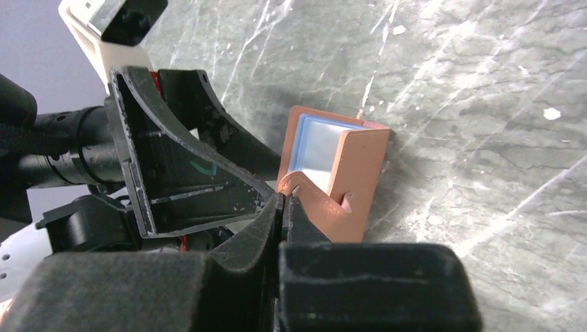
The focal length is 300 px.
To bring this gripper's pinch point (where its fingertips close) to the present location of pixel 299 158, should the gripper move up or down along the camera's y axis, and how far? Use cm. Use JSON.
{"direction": "up", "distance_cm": 2.3}

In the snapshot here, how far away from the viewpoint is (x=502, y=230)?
0.189m

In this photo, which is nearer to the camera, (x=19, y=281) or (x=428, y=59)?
(x=428, y=59)

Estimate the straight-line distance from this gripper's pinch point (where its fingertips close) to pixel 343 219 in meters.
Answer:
0.059

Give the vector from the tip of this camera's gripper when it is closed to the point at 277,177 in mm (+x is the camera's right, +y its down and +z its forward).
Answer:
(-13, -7, 116)

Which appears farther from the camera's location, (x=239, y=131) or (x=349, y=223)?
(x=239, y=131)

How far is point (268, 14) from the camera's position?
306 millimetres

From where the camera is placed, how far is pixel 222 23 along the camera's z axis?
0.355m

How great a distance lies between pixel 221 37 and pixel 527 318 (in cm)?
38.1

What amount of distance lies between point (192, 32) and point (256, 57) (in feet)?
0.445

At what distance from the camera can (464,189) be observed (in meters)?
0.201

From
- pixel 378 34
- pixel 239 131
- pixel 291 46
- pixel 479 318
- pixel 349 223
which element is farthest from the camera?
pixel 291 46

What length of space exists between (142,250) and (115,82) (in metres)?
0.280

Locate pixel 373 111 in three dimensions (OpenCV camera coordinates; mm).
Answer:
(59, -42, 240)

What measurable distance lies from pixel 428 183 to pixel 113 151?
0.219 m

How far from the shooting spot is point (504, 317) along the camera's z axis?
191 mm

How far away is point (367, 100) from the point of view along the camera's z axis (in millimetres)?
242

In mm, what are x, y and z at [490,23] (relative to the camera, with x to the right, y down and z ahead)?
(119, -88, 185)

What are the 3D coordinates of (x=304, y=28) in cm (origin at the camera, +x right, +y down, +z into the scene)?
(0.5, -12.7, 27.8)

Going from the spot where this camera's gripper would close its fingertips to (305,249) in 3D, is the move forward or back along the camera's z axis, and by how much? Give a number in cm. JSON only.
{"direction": "back", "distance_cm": 11.5}

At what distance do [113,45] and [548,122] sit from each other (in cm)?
26.7

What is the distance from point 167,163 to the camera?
184 mm

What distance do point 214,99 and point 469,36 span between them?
0.638 ft

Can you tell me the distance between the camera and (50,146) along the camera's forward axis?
19.6 centimetres

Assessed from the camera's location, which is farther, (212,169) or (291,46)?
(291,46)

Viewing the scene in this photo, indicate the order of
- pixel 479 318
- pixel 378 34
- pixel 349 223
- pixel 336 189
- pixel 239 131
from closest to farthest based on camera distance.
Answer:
pixel 479 318 < pixel 336 189 < pixel 349 223 < pixel 378 34 < pixel 239 131

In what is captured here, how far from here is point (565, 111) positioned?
6.53 inches
